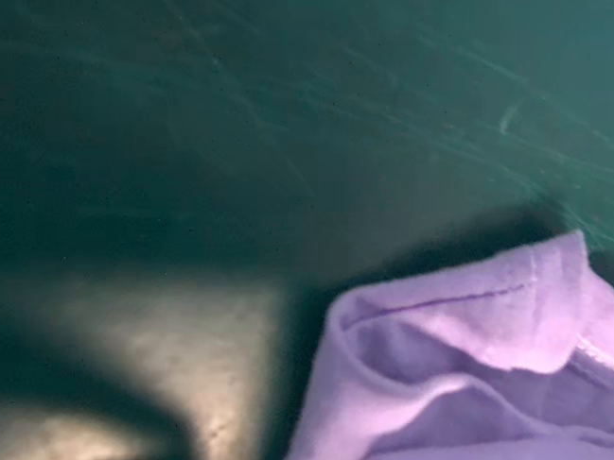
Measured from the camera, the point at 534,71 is 11.3 centimetres away.
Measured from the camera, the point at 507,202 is 12.0 centimetres away.
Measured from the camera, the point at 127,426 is 10.2 centimetres away.
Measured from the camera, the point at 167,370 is 10.2 centimetres away.
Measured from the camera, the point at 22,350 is 9.3 centimetres away.
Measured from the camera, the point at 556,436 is 12.3 centimetres away.
